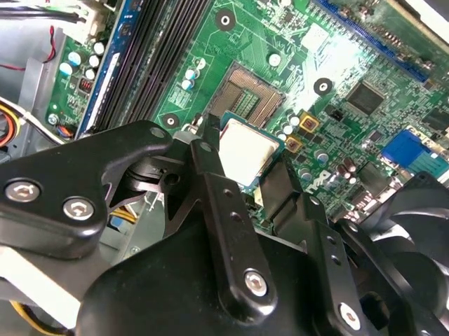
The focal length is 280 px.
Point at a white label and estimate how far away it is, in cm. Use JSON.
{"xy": [317, 35], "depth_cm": 16.7}
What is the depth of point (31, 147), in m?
0.22
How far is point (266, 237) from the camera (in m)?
0.09
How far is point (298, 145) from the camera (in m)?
0.20
